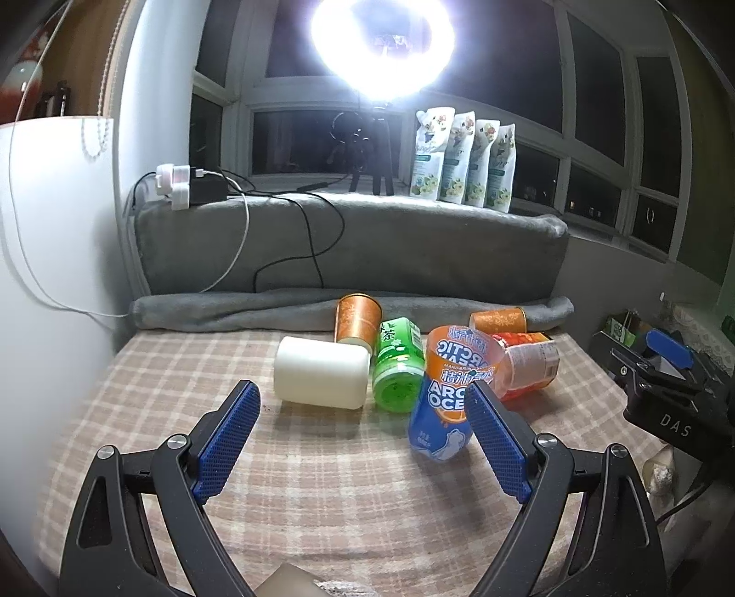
Of the power strip located at x=184, y=188 and the white cup located at x=322, y=379, which has the smaller depth? -> white cup
Would you say the checked tablecloth located at x=322, y=482 or the rolled grey blanket located at x=276, y=312 is farther from the camera? -> rolled grey blanket
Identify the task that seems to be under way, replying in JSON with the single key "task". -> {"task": "using a gripper to pick up or move containers on a cloth-covered surface"}
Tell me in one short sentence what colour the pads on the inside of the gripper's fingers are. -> The gripper's finger pads are blue.
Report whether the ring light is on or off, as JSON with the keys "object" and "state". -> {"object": "ring light", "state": "on"}
